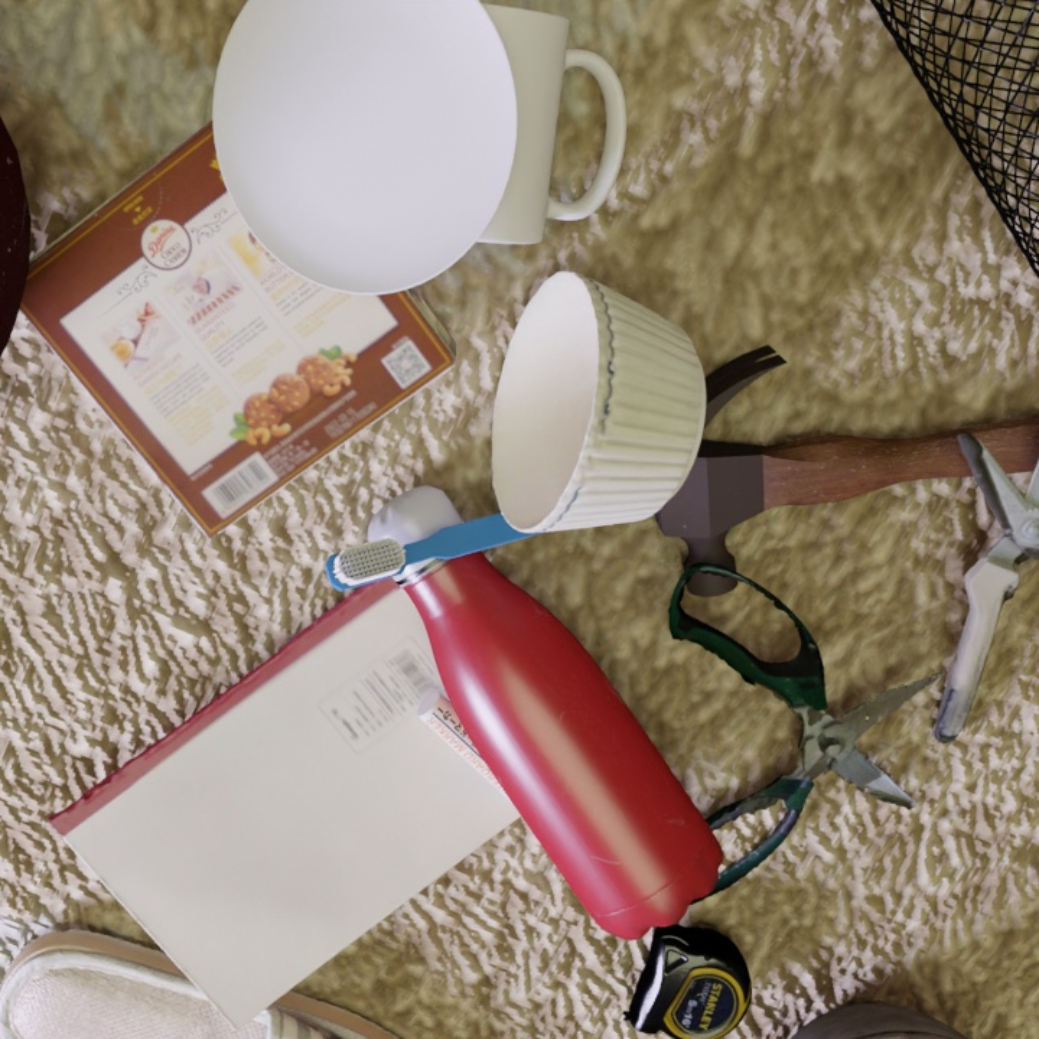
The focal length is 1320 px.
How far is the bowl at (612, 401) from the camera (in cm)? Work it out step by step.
Edges: (574, 272), (574, 530)
Real span ~ 11.4 cm
Span in the image = 530 - 272 = 258 px
Distance = focal length * real span / span in the image = 1320 * 11.4 / 258 = 58.3 cm
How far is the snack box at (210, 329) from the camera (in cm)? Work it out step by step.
Edges: (125, 186), (340, 445)
Real span ~ 15.2 cm
Span in the image = sqrt((340 - 125)**2 + (445 - 186)**2) = 337 px
Distance = focal length * real span / span in the image = 1320 * 15.2 / 337 = 59.5 cm
